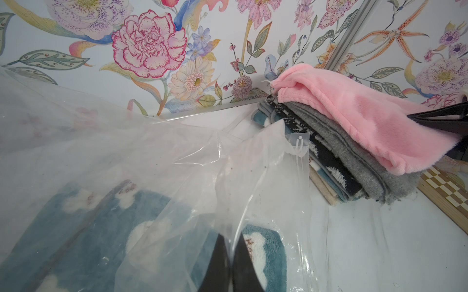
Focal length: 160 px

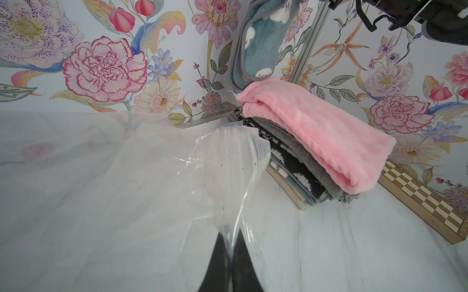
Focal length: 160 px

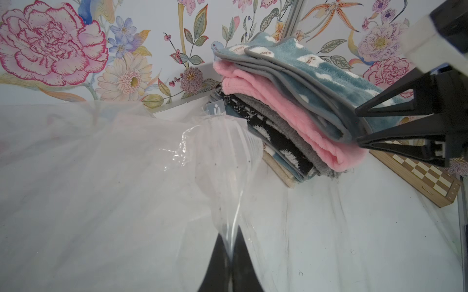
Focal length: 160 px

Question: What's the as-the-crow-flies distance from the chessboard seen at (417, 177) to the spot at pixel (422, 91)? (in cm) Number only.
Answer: 40.9

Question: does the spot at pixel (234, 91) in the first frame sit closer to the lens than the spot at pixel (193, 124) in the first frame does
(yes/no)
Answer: No.

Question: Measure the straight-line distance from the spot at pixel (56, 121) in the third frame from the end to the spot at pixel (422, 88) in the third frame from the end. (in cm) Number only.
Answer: 105.8

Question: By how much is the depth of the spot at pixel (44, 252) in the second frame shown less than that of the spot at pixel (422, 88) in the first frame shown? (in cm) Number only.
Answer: 31.4

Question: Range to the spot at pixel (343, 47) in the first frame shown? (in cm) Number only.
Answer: 70.4

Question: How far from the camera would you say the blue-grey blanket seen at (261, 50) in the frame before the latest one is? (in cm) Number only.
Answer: 38.2

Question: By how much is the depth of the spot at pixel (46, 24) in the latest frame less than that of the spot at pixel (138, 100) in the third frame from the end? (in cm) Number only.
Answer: 14.4

